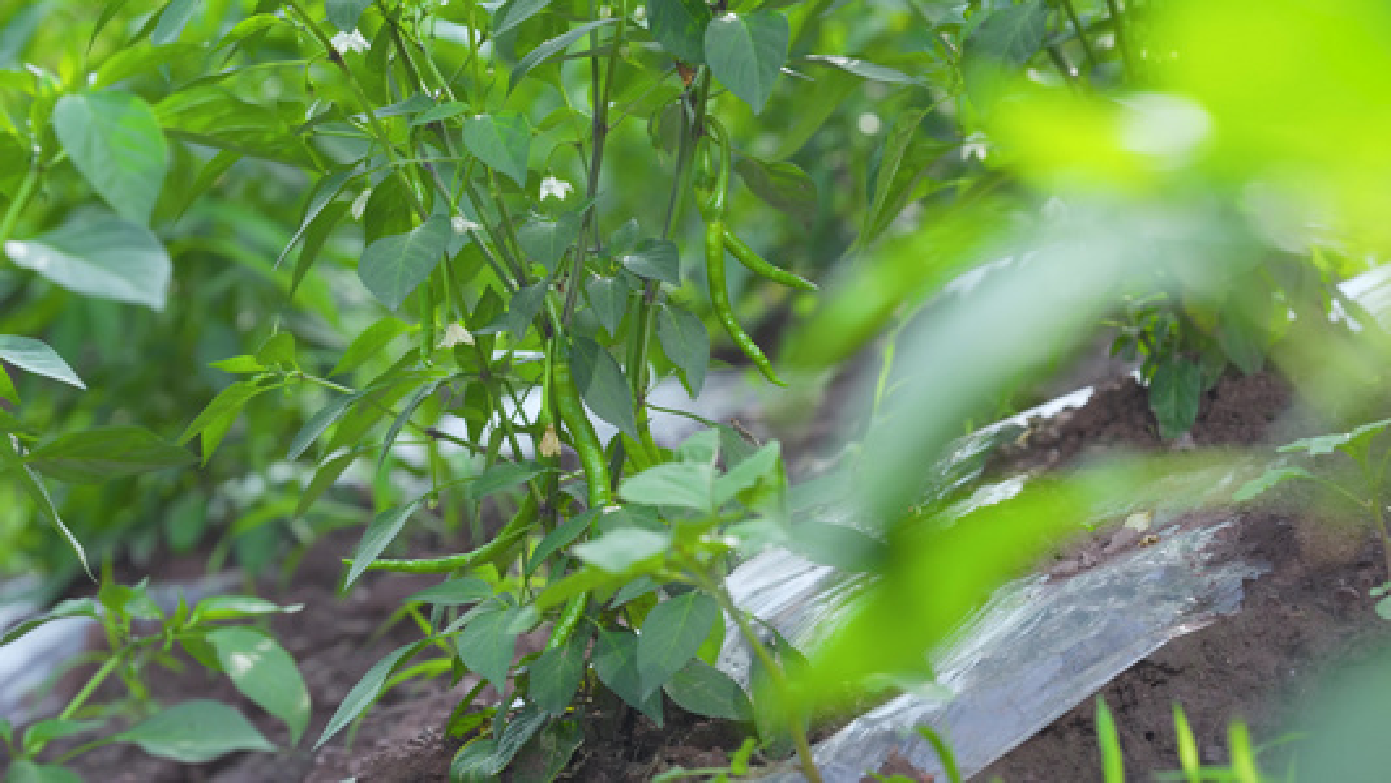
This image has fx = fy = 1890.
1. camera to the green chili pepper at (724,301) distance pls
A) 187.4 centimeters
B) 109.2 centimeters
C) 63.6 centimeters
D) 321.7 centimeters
B) 109.2 centimeters
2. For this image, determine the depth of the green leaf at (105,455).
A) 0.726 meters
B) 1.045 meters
B) 1.045 meters
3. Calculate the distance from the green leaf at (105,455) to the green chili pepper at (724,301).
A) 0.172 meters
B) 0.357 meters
B) 0.357 meters
